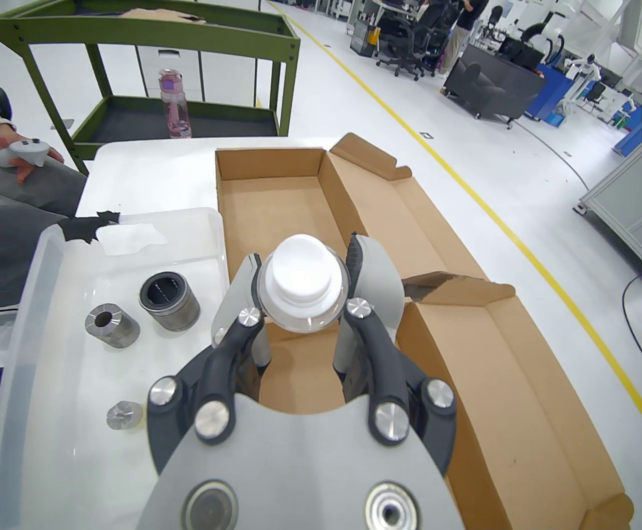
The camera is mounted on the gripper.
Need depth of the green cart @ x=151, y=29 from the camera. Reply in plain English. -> The photo places the green cart @ x=151, y=29 at a depth of 0.496 metres.
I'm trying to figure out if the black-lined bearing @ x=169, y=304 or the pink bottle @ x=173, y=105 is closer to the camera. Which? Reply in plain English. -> Of the black-lined bearing @ x=169, y=304 and the pink bottle @ x=173, y=105, the shallower in depth is the black-lined bearing.
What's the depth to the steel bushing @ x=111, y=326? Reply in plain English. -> The photo places the steel bushing @ x=111, y=326 at a depth of 0.254 metres.
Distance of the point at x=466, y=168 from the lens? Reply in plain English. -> The point at x=466, y=168 has a depth from the camera of 1.983 metres.
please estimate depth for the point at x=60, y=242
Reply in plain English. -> Measured from the camera, the point at x=60, y=242 is 0.267 metres away.
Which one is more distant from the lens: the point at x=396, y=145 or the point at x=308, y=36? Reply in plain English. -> Depth comparison of the point at x=396, y=145 and the point at x=308, y=36: the farther is the point at x=308, y=36.
